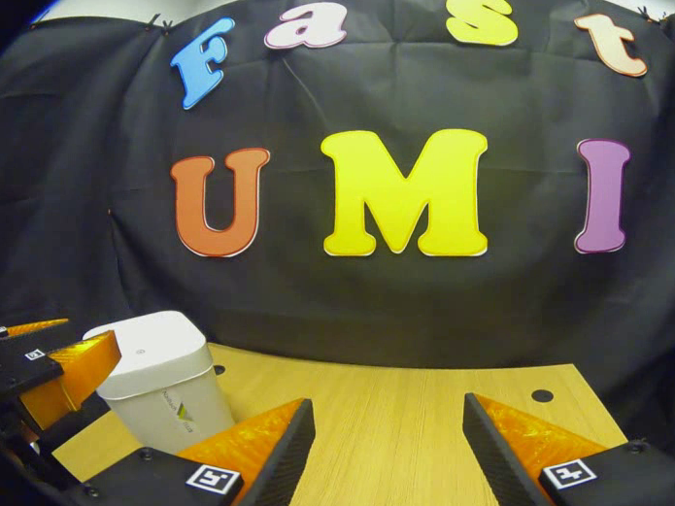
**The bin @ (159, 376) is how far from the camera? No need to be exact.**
325 mm

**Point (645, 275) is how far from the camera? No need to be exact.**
479 mm

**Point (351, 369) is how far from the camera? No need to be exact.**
761 mm

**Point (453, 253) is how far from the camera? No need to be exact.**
629 mm

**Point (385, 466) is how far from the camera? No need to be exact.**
419 mm

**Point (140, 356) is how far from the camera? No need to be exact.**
333 mm

